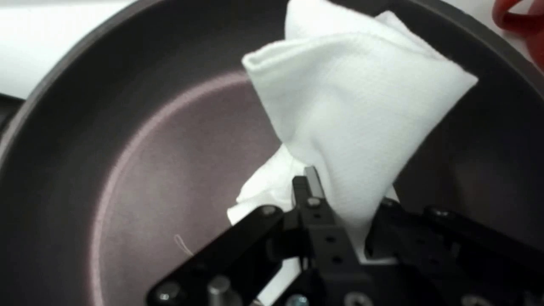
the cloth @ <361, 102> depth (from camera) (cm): 12.9
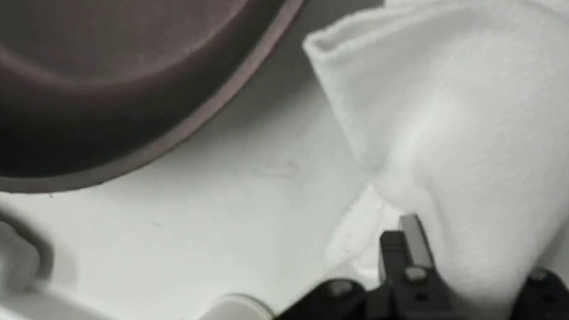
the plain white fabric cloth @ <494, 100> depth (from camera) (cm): 12.7
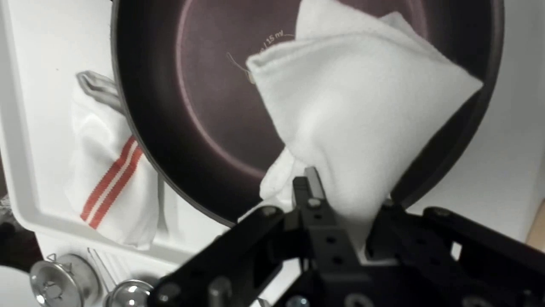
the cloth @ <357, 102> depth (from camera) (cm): 13.3
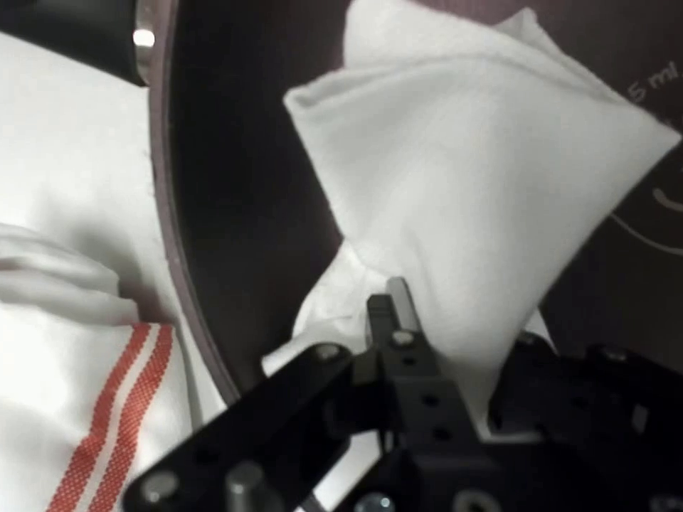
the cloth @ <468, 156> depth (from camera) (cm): 13.6
